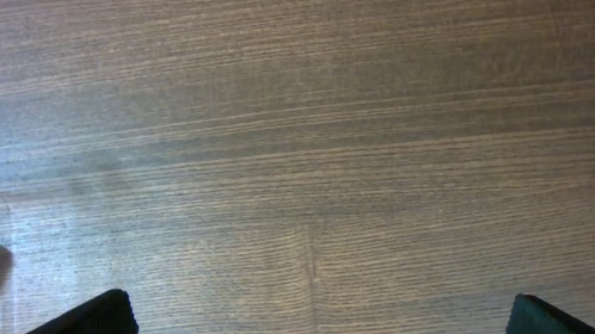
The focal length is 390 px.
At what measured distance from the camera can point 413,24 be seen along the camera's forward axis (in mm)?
243

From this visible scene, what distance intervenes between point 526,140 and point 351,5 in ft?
0.451

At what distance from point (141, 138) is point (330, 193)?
12.1 cm

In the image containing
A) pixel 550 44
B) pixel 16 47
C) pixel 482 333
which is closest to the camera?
pixel 482 333

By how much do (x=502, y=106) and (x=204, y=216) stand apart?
191 mm

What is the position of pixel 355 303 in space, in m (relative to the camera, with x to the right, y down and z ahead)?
(0.033, 0.077, 0.215)

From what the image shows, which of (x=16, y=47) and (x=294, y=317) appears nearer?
(x=294, y=317)

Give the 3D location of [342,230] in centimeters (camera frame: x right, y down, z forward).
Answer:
(2.6, 3.7, 22.4)

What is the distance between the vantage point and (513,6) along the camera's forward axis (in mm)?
240

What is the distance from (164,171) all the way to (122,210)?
3.4cm

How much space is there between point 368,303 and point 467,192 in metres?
0.086

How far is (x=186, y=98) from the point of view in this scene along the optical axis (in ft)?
0.811

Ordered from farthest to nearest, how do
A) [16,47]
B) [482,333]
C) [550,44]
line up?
[16,47] → [550,44] → [482,333]

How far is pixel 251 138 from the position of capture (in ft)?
0.783

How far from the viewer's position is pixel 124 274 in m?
0.230

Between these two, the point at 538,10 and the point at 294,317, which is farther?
the point at 538,10

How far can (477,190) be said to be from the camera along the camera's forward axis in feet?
0.724

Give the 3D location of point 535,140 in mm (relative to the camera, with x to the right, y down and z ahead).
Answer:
(143, -16, 223)

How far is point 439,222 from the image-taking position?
219mm

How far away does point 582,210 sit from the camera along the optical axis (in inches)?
8.39

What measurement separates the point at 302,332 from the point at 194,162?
118 millimetres

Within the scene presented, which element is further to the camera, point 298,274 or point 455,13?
point 455,13

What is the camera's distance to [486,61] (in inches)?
9.24
